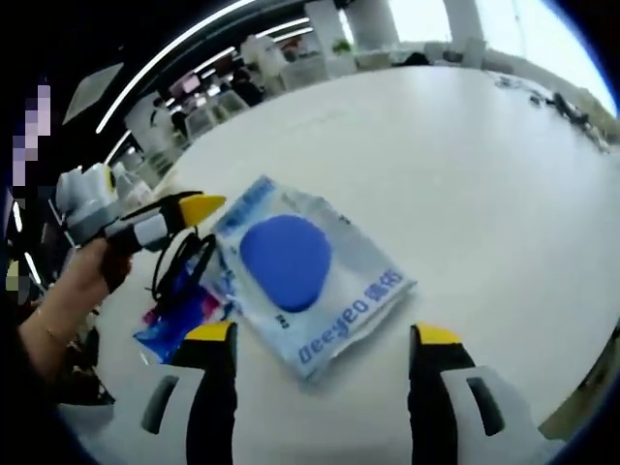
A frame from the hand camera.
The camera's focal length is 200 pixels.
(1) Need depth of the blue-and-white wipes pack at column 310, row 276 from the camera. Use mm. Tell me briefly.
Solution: 159 millimeters, roughly.
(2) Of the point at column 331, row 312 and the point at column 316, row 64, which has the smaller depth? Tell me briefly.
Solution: It's the point at column 331, row 312.
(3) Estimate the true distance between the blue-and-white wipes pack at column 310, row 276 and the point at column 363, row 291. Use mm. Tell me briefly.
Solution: I'd say 44 millimeters.
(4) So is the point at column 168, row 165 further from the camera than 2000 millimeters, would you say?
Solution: yep
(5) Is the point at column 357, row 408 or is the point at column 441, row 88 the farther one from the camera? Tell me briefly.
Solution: The point at column 441, row 88 is further away.
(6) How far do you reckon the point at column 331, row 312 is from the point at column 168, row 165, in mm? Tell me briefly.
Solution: Around 3984 millimeters, point to point.
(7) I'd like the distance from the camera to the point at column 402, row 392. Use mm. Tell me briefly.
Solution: Maybe 95 millimeters.
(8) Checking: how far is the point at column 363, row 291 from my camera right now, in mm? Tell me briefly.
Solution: I'd estimate 137 millimeters.
